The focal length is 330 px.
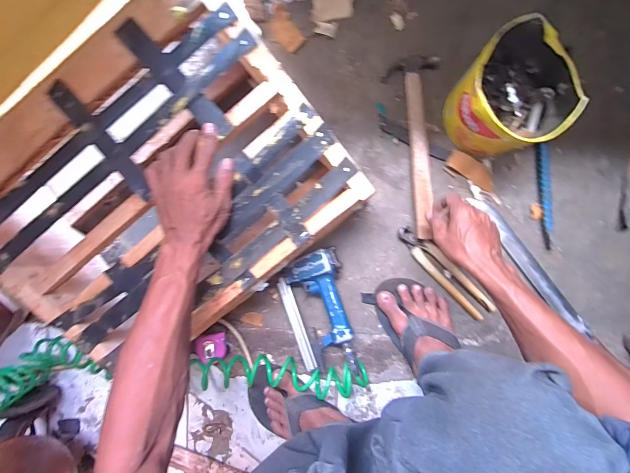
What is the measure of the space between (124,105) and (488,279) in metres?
0.524

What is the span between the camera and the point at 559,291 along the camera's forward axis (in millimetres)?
590

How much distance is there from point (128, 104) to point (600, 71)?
0.755 meters

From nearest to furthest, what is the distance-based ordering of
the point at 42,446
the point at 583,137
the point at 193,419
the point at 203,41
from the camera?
the point at 203,41, the point at 42,446, the point at 583,137, the point at 193,419

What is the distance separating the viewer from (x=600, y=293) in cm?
59.1

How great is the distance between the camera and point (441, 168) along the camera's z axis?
1.986 ft

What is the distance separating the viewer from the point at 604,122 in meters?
0.565

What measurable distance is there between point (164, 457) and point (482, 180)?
0.621 m

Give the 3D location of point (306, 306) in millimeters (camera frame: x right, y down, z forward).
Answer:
(-17, 137, 637)

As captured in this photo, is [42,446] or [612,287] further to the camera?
[612,287]

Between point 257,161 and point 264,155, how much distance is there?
1.3cm

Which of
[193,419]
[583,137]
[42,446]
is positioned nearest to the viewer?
[42,446]

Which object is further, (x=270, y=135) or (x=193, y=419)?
(x=193, y=419)

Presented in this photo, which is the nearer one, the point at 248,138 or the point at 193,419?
the point at 248,138

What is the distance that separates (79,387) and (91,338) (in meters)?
0.266

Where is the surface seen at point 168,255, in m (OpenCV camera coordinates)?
(-0.188, 0.025, 0.422)

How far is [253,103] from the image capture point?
45.3 cm

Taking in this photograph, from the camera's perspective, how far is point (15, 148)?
438 mm

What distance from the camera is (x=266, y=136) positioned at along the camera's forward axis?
1.500 ft

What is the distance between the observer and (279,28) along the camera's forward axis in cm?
61.2

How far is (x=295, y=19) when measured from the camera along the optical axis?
0.611 meters

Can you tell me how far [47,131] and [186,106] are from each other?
0.625ft

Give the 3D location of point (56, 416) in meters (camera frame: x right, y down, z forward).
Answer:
(-0.516, 0.359, 0.655)
